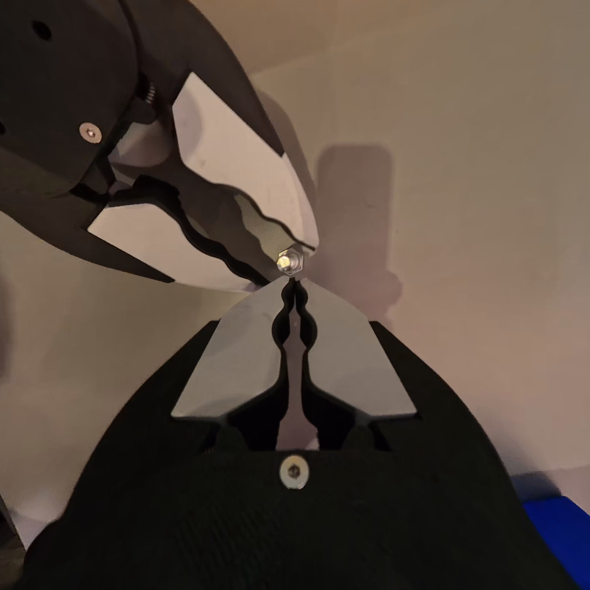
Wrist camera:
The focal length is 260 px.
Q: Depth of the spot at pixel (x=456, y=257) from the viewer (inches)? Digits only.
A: 6.8
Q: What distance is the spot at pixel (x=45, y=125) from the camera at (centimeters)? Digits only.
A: 7.8
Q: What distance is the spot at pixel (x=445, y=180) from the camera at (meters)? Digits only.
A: 0.164
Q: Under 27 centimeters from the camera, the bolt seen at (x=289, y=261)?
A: Yes.
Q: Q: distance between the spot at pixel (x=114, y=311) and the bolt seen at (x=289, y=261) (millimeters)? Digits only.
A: 145
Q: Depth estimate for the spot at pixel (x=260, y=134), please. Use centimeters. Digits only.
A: 9.8
